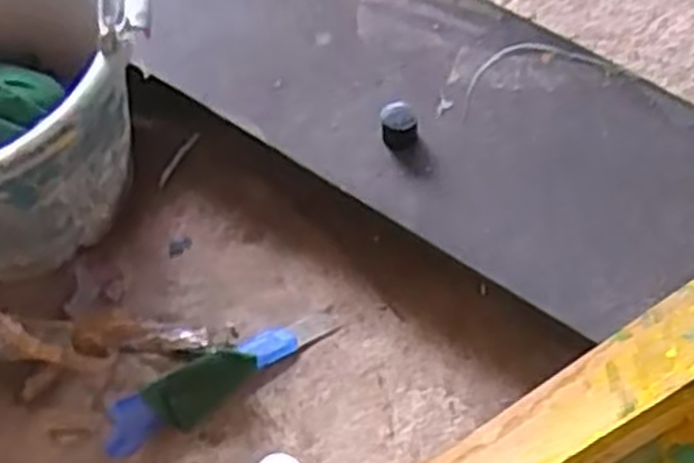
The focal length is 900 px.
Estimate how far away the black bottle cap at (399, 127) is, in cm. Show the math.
Endpoints: (398, 101), (398, 153)
Physical size ≈ 3.6 cm
Size in pixels = 153 - 101 = 52 px
Distance from the camera = focal length * physical size / size in pixels = 900 * 3.6 / 52 = 62.3 cm
